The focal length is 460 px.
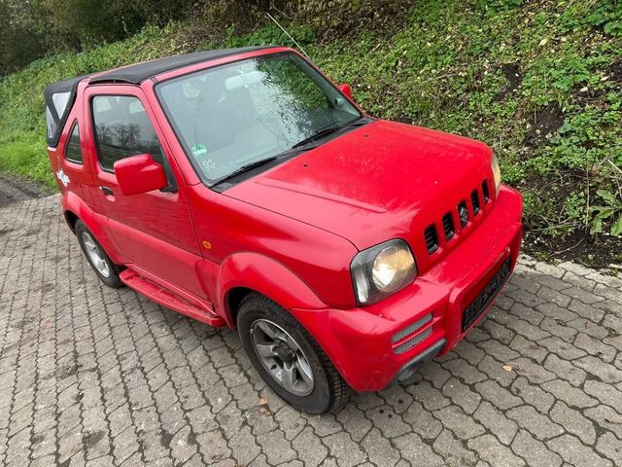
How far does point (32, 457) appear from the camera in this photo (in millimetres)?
2938

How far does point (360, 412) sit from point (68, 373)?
236cm

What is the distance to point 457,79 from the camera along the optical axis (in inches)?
221

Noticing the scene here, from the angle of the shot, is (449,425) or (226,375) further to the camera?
(226,375)

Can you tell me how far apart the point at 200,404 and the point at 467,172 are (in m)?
2.22

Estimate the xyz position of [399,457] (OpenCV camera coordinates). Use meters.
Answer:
(0.47, 1.19, 2.43)

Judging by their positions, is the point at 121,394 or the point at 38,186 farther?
the point at 38,186

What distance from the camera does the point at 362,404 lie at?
9.09 feet

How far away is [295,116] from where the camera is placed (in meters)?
3.13

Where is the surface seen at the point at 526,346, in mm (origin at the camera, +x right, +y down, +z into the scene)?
(1373, 722, 2930)

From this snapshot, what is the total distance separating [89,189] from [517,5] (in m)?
5.65

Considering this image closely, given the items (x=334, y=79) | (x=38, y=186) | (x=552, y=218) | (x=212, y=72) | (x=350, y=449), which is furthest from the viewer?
(x=38, y=186)

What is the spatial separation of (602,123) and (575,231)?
1.22m

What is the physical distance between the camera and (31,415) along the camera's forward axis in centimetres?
327

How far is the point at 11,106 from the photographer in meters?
17.8

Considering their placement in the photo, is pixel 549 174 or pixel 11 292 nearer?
pixel 549 174

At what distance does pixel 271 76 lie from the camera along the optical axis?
10.8ft

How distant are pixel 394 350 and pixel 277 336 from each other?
2.51 feet

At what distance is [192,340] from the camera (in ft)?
12.0

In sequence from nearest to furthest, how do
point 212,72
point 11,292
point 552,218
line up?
point 212,72 → point 552,218 → point 11,292

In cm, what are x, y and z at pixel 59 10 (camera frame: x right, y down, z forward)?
(-946, -840, 1730)

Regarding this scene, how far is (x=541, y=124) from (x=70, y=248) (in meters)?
5.72

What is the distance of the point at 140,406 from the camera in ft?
10.2
